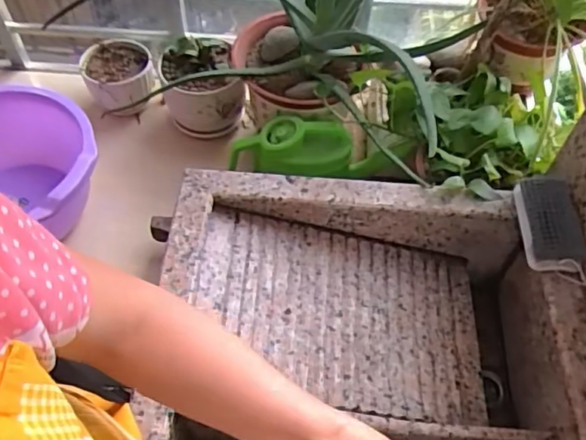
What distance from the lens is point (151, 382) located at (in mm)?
425

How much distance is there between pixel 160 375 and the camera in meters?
0.420

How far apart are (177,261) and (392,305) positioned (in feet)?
1.017

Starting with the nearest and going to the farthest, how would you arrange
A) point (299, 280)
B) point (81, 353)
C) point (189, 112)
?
point (81, 353) → point (299, 280) → point (189, 112)

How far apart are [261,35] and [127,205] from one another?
40.6 cm

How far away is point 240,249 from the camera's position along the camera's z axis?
0.780 metres

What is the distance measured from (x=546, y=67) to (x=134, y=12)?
2.609 ft

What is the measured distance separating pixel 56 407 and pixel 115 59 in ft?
3.270

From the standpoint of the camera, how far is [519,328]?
82.1 centimetres

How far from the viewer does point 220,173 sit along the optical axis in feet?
2.608

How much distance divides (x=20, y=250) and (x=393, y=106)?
2.460 ft

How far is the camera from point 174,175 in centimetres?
111.4

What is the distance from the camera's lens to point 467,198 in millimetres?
797

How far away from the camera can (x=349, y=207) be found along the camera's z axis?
79.1 cm

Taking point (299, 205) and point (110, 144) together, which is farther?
point (110, 144)

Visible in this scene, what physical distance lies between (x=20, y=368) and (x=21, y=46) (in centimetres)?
114.2

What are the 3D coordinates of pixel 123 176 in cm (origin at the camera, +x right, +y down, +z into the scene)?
(-33.6, -8.6, 110.9)

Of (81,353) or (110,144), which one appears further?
(110,144)

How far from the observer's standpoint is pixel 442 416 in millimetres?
735

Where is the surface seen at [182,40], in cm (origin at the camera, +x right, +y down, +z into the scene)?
(-21.1, -34.3, 106.8)

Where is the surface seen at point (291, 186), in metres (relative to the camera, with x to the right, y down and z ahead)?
(-0.003, -0.048, 0.791)

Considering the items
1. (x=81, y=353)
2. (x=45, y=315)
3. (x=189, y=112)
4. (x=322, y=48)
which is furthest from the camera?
(x=189, y=112)

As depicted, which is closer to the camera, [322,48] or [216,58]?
[322,48]
